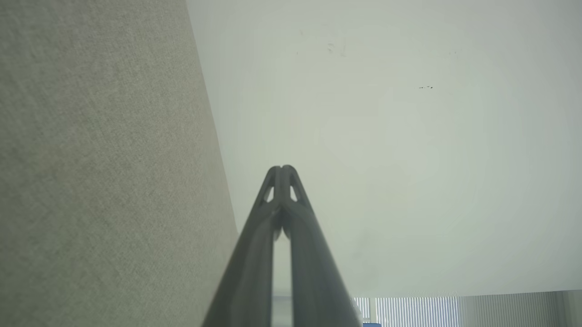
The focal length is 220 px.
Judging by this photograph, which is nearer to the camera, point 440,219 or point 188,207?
point 188,207

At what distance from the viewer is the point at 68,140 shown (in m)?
0.137

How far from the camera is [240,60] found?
531 millimetres

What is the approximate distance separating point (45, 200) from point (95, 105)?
71 millimetres

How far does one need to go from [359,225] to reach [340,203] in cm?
11.9

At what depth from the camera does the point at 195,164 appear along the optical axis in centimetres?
30.9

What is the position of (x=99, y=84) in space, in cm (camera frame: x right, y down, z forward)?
(-14.1, -5.2, 15.9)

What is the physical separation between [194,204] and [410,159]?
1.898 feet

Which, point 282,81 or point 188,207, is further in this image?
point 282,81

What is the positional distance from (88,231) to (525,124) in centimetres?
86.9

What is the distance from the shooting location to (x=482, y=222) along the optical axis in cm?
71.2

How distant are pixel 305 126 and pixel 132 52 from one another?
46.5 cm

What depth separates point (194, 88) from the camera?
1.038 feet

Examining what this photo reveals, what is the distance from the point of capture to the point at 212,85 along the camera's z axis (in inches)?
22.18

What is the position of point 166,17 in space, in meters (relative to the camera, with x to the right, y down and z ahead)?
(-0.142, -0.156, 0.249)

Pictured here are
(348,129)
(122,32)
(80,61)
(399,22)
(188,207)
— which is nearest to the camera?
(80,61)

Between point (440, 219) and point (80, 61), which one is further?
point (440, 219)

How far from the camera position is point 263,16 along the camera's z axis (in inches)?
18.92

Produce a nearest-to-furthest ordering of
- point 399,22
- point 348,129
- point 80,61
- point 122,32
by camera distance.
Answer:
point 80,61 → point 122,32 → point 399,22 → point 348,129

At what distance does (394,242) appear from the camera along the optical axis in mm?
779

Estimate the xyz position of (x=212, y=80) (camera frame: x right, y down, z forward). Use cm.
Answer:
(-19.6, -18.5, 55.6)

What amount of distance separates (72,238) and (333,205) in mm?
657

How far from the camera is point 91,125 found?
153 millimetres
